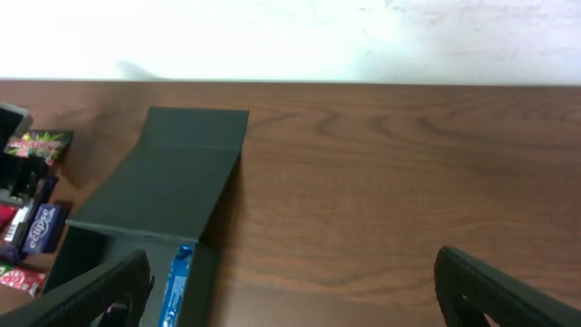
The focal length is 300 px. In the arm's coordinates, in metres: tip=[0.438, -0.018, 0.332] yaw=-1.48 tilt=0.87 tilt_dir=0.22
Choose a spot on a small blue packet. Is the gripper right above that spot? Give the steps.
Small blue packet: pixel (182, 259)
Spot straight below the gripper: (324, 291)
Gap right in the picture ≈ -0.193 m
Gap up in the picture ≈ 0.039 m
Picture right, in the arm's axes = (cos(yaw), sin(yaw)) = (cos(-1.48), sin(-1.48)) = (0.091, -0.996)
Picture up, in the arm's axes = (-sin(yaw), cos(yaw)) = (0.996, 0.091)
Move = gap right × picture right + gap up × picture up = -0.193 × (0.091, -0.996) + 0.039 × (0.996, 0.091) = (0.021, 0.196) m
Goal = tip + move = (0.438, -0.018) + (0.021, 0.196) = (0.459, 0.178) m
Length of the move = √(0.021² + 0.196²) = 0.197 m
Lined up (within 0.02 m)? 0.197 ≥ 0.02, so no
